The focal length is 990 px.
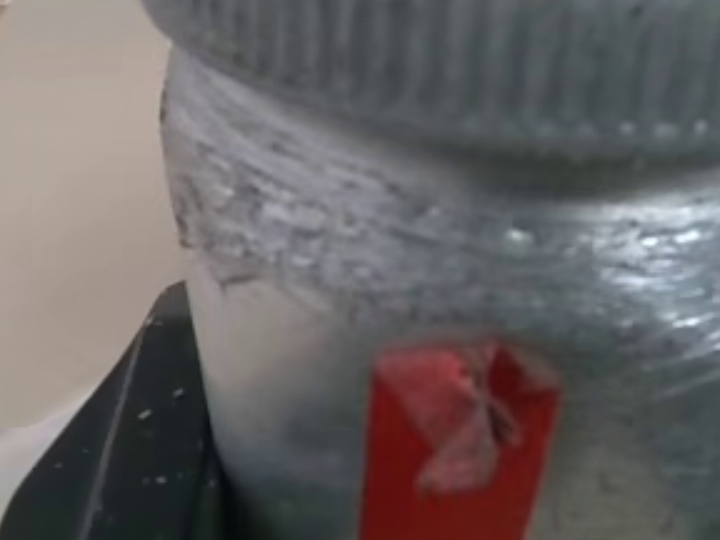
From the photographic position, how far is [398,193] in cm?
5.4

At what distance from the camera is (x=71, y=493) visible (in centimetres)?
6.5

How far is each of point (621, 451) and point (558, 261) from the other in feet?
0.040

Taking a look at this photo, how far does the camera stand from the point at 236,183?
5.7 cm

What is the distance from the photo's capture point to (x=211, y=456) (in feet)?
0.220

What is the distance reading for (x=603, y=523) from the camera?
5.9 centimetres

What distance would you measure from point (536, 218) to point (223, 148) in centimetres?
1.8

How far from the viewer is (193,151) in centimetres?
5.9

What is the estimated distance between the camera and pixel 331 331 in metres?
0.057

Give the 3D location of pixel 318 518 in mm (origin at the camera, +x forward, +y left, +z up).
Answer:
(62, 3, -16)

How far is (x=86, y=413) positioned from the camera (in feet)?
0.231

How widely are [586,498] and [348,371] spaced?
0.016 m

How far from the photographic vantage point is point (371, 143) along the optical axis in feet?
0.175

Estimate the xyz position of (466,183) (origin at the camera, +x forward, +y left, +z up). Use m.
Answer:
(0.053, -0.006, 0.005)

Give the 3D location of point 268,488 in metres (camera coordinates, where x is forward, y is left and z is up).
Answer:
(0.064, 0.006, -0.014)

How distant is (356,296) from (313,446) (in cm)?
1.0
